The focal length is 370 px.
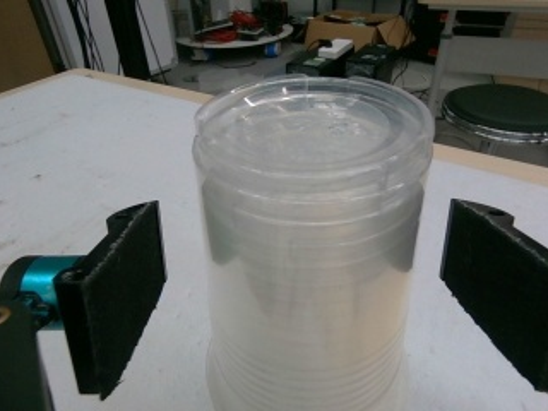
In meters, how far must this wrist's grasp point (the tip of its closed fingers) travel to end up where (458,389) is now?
0.173

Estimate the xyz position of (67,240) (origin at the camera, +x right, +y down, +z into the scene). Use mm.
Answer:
(-183, 31, 323)

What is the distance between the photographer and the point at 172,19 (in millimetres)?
2599

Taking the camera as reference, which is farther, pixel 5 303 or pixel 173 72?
pixel 173 72

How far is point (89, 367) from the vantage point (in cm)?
6.6

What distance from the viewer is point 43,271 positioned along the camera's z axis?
0.071 meters

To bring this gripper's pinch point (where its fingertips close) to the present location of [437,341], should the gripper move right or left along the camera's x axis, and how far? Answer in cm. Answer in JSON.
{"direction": "right", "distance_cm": 9.8}

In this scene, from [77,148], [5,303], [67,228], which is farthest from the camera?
[77,148]

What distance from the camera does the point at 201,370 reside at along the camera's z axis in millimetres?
226

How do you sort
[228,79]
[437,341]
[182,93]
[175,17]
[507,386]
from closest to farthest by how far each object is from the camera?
[507,386] < [437,341] < [182,93] < [228,79] < [175,17]

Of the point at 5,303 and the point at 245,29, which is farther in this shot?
the point at 245,29

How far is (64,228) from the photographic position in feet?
1.101

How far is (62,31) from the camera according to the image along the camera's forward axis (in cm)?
182.2

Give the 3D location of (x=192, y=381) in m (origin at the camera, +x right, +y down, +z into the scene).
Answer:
(-0.049, 0.105, 0.221)

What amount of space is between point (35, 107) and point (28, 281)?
0.628 m

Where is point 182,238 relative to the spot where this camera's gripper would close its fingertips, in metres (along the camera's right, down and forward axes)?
(-0.085, 0.023, 0.209)

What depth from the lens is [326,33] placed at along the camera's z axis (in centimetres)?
254.0

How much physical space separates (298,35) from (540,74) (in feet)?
6.645

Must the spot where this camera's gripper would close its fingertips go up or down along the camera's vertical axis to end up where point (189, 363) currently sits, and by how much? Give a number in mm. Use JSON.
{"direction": "down", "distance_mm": 92}

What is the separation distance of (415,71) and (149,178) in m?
2.557

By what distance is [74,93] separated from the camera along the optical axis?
0.618m

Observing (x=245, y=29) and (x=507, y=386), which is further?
(x=245, y=29)

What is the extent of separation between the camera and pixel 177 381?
0.726 ft

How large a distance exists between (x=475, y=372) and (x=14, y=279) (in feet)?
0.792

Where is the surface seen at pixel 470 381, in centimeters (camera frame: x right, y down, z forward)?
(11.3, 10.2, 21.7)

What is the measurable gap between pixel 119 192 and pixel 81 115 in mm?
235

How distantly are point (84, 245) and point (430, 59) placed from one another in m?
2.811
